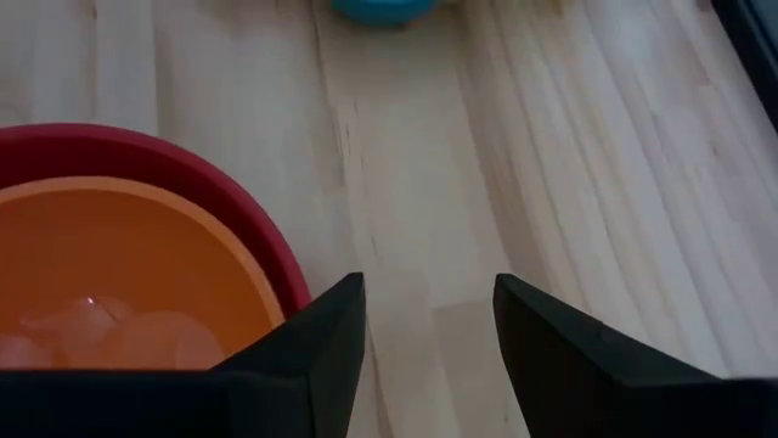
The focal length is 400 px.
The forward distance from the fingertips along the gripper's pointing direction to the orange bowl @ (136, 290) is 10.3 cm.
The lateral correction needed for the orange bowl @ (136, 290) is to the left.
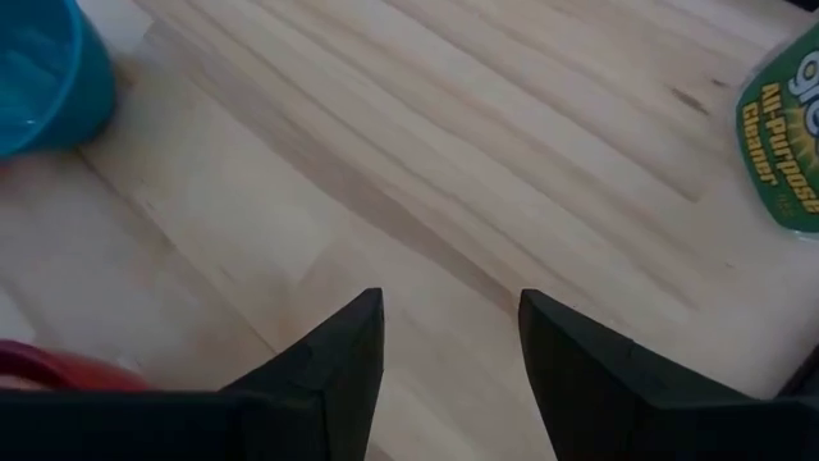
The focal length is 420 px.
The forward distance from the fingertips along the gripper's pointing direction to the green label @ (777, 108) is 12.1 cm.
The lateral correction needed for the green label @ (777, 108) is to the right.
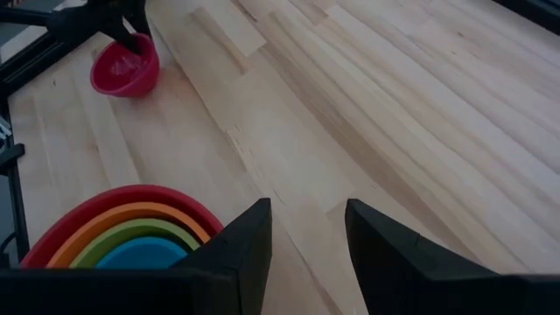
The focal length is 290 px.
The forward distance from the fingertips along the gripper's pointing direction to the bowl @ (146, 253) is 13.7 cm.
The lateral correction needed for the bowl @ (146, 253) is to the left.
